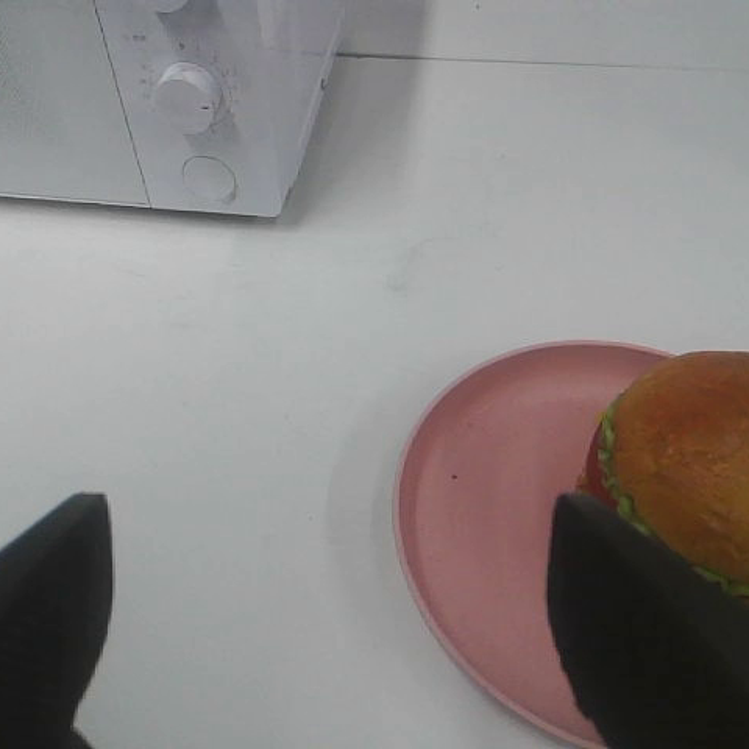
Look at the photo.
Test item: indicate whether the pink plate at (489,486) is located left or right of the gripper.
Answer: right
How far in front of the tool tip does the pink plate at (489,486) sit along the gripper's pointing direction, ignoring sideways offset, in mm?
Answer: 246 millimetres
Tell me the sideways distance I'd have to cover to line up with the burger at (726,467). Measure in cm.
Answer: right by 15.4 centimetres
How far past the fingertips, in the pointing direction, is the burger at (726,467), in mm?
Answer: 160 millimetres
